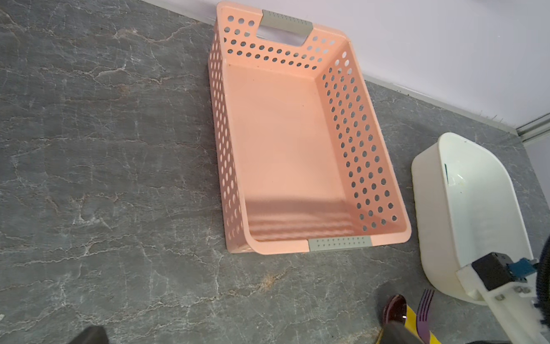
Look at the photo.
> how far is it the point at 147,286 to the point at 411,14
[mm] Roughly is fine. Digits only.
552
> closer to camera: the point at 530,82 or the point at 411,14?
point at 411,14
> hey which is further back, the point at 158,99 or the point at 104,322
point at 158,99
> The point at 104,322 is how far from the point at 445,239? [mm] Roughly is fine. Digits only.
433
